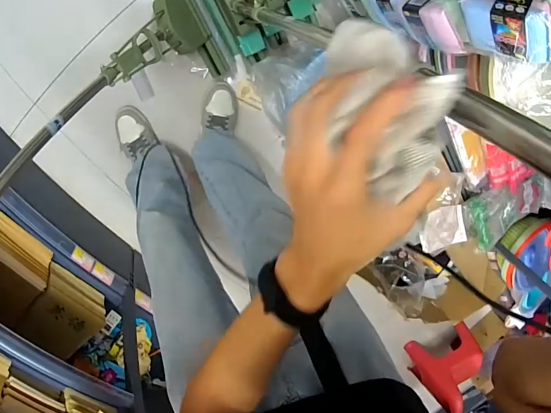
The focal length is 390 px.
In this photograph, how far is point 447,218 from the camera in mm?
1236

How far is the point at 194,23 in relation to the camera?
870mm

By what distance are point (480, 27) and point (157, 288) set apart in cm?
62.6

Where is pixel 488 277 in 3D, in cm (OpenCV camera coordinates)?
(97.1, 34.5, 156.7)

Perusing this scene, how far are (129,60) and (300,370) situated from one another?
0.639 metres

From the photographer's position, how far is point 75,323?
37.63 inches

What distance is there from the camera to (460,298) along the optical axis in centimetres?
156.8

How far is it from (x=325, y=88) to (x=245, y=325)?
201 millimetres

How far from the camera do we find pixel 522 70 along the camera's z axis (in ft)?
1.380

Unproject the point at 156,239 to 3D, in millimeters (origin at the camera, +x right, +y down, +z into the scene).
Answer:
(-210, 59, 651)

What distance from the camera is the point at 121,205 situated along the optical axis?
1.088 metres

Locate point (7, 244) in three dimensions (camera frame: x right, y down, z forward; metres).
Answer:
(-0.660, 0.097, 0.761)

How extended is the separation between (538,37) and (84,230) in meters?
1.193

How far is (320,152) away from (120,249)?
40.51 inches

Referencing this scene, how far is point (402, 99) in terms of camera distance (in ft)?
0.661

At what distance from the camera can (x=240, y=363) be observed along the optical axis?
0.317m

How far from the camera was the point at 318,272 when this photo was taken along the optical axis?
0.282 m
